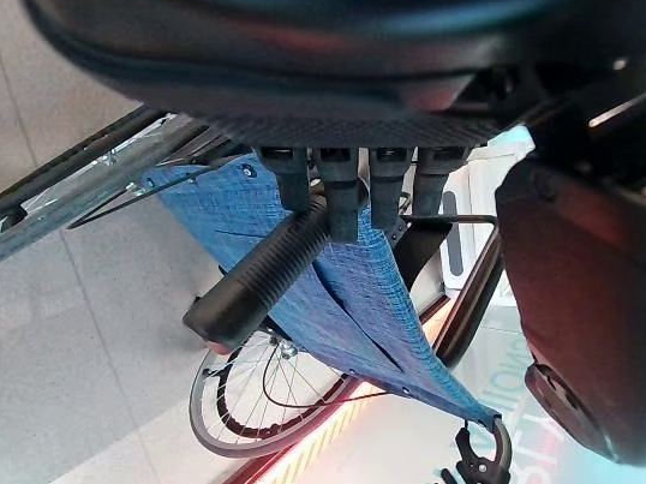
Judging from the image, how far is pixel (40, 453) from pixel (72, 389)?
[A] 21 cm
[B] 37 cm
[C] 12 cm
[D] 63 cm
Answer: C
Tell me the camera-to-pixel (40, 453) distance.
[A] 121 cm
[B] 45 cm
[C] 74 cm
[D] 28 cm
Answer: C
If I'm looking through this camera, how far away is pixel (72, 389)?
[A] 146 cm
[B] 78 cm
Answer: B
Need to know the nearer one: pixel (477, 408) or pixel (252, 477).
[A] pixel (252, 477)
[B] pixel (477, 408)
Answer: B
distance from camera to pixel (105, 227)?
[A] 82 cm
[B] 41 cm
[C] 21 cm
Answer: A
